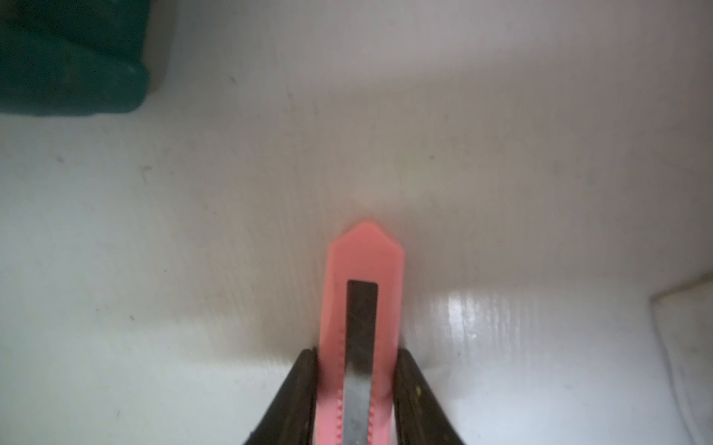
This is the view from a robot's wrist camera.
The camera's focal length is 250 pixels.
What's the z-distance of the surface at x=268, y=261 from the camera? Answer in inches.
3.4 inches

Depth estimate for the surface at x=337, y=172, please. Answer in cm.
7.7 centimeters

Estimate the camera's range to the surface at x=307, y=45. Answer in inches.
2.6 inches

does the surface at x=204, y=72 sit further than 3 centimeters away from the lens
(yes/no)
yes

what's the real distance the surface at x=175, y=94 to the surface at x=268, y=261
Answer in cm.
5.5 centimeters

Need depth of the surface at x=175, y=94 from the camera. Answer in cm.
7.2 centimeters

